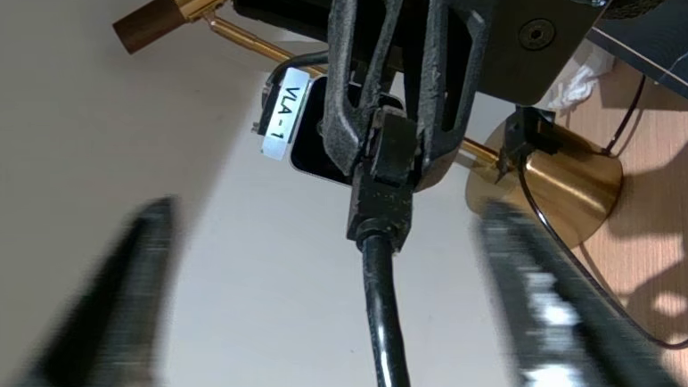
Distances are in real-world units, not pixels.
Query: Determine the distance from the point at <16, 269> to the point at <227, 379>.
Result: 20.0cm
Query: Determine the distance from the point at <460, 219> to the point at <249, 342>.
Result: 26.9cm
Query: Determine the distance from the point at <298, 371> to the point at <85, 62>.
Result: 37.7cm
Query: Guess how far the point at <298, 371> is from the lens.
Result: 48.9cm
